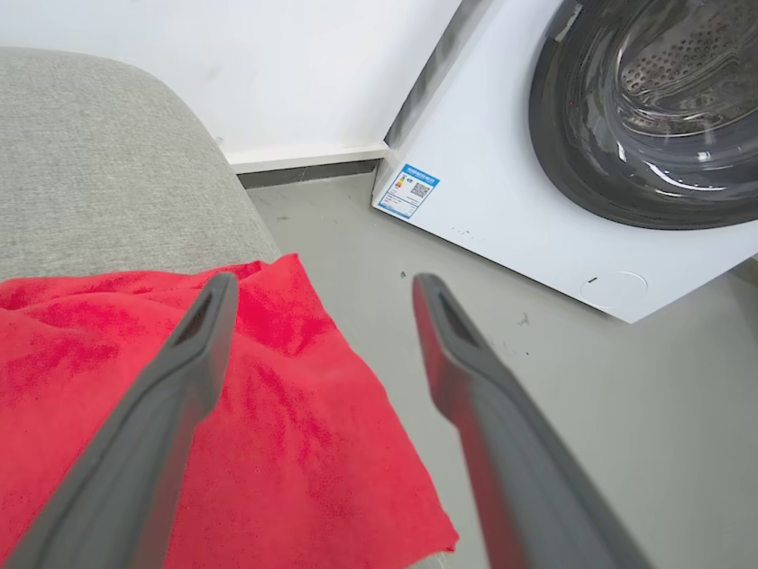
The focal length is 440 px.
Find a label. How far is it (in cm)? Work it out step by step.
Location: (413, 186)
Edge pixels: (394, 213), (422, 172)
Apparent size = √((422 - 394)² + (213 - 172)²) = 50 px
Physical size ≈ 8.5 cm
Depth = focal length × physical size / apparent size = 440 × 8.5 / 50 = 74.8 cm
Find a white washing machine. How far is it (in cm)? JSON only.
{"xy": [649, 114], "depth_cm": 60.1}
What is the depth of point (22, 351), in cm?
14.0
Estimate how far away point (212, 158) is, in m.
0.315
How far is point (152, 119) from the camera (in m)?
0.316
